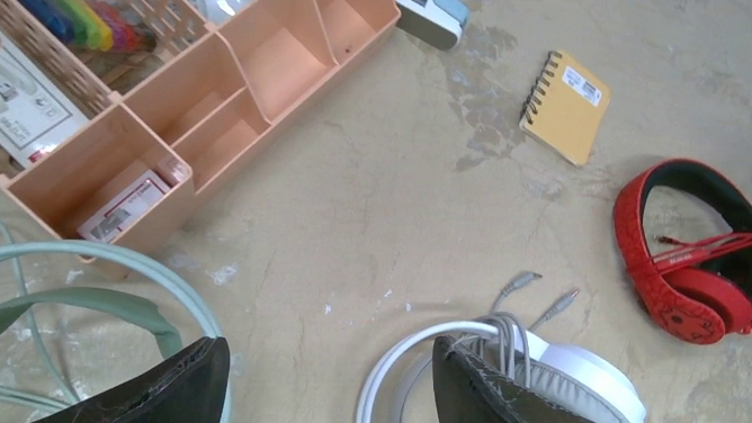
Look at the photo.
Say how far the tool tip is from the red headset at pixel column 717, row 286. Answer in millimetres.
428
